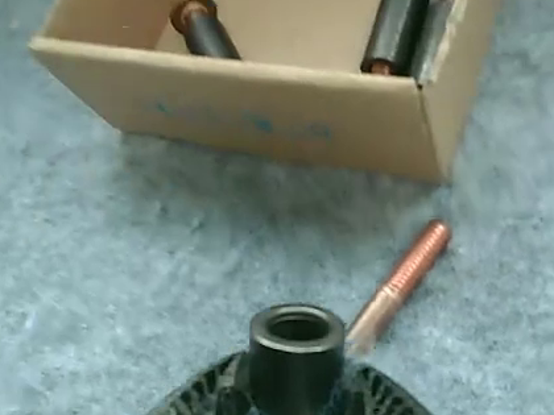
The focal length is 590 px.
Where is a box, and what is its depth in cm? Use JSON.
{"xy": [275, 107], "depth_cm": 19.5}
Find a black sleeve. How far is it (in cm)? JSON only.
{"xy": [289, 398], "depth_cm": 10.9}
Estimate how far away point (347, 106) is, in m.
0.177
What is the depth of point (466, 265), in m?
0.195
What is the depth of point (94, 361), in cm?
22.9
